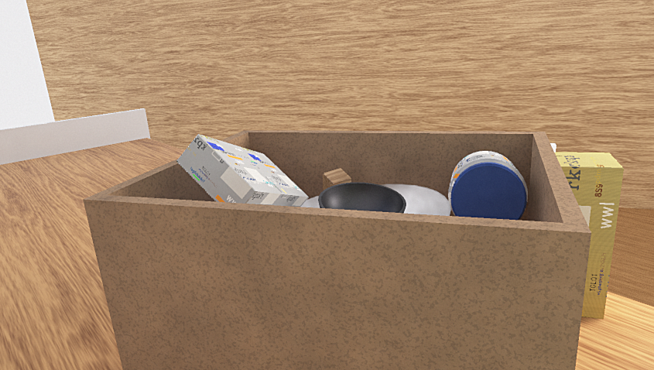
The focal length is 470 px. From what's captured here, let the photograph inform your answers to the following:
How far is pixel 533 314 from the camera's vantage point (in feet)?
1.039

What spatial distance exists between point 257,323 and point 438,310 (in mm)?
153

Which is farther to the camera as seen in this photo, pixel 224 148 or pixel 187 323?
pixel 224 148

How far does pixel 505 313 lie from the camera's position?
323 millimetres

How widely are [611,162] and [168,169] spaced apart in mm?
490

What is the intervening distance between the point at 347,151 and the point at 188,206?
29.1 cm

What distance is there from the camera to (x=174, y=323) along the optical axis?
429 millimetres

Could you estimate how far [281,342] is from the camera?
395mm

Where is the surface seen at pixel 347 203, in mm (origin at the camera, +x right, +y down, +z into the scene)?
(24, 21, 550)

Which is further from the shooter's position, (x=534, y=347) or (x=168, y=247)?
(x=168, y=247)

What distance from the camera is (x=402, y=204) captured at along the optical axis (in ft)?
1.672

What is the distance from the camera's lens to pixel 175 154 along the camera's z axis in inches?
61.27

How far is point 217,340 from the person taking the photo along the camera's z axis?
1.374ft

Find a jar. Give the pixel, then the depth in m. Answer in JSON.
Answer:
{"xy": [487, 187], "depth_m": 0.458}

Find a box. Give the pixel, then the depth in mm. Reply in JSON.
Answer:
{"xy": [238, 174], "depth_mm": 438}

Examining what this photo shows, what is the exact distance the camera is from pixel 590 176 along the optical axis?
1.706ft

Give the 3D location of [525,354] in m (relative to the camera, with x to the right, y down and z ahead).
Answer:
(0.138, 0.117, 0.327)

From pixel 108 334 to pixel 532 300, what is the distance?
519 mm

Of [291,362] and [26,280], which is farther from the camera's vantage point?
[26,280]
